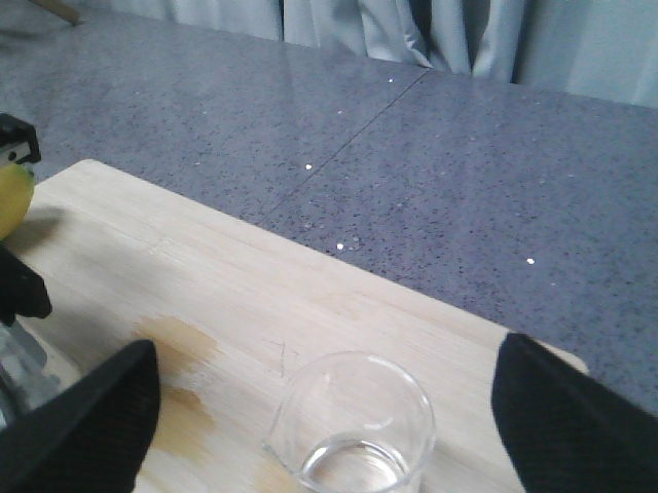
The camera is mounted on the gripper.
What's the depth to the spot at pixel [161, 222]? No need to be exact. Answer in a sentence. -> By my estimate, the spot at pixel [161, 222] is 33 cm from the camera.
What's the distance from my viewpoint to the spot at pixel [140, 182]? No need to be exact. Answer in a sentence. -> The distance from the camera to the spot at pixel [140, 182] is 37 cm.
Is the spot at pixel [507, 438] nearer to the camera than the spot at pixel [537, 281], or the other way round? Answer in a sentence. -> When the spot at pixel [537, 281] and the spot at pixel [507, 438] are compared by distance to the camera, the closer is the spot at pixel [507, 438].
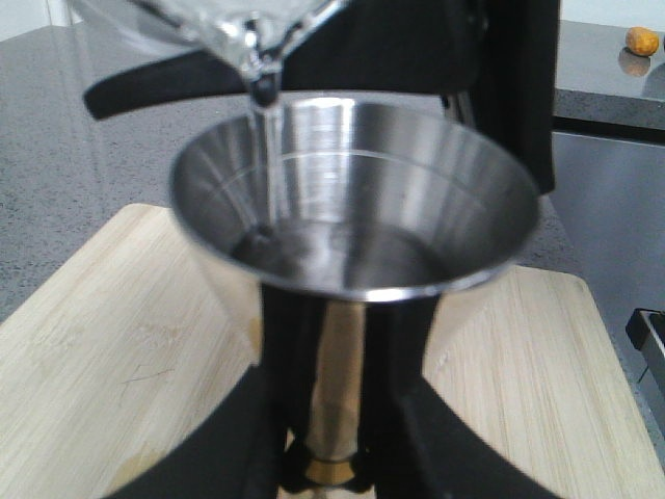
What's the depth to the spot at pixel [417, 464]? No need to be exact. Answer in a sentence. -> By my estimate, the spot at pixel [417, 464] is 7 cm from the camera.
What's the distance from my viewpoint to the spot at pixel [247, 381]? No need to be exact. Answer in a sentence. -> The distance from the camera to the spot at pixel [247, 381] is 9 cm.
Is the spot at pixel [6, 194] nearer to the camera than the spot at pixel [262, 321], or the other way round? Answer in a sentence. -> When the spot at pixel [262, 321] and the spot at pixel [6, 194] are compared by distance to the camera, the closer is the spot at pixel [262, 321].
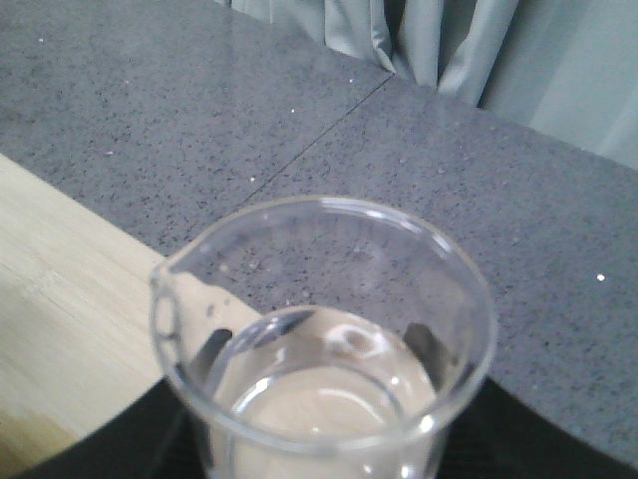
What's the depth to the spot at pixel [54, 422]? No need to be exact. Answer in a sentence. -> By my estimate, the spot at pixel [54, 422] is 18 cm from the camera.
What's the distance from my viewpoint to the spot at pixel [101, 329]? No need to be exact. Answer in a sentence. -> The distance from the camera to the spot at pixel [101, 329] is 21 cm.
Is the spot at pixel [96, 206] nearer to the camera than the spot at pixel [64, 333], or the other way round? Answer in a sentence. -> When the spot at pixel [64, 333] and the spot at pixel [96, 206] are compared by distance to the camera, the closer is the spot at pixel [64, 333].
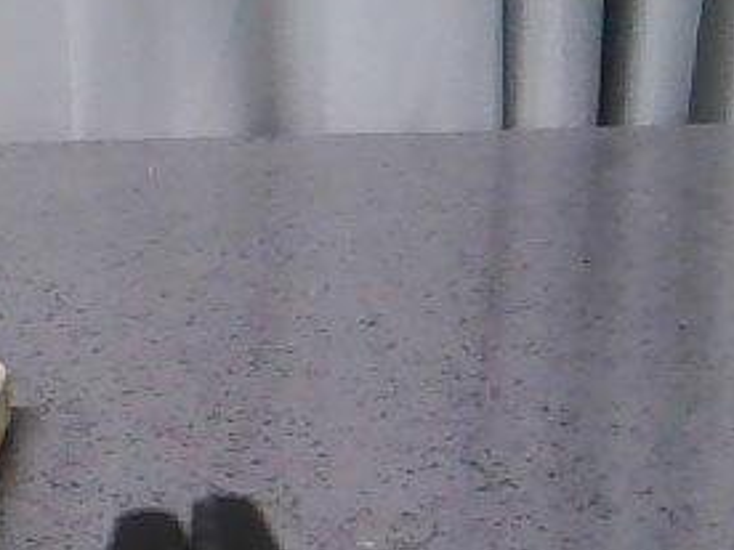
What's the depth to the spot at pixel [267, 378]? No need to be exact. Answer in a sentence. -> By my estimate, the spot at pixel [267, 378] is 42 cm from the camera.
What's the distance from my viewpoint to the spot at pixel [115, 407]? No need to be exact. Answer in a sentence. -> The distance from the camera to the spot at pixel [115, 407] is 39 cm.
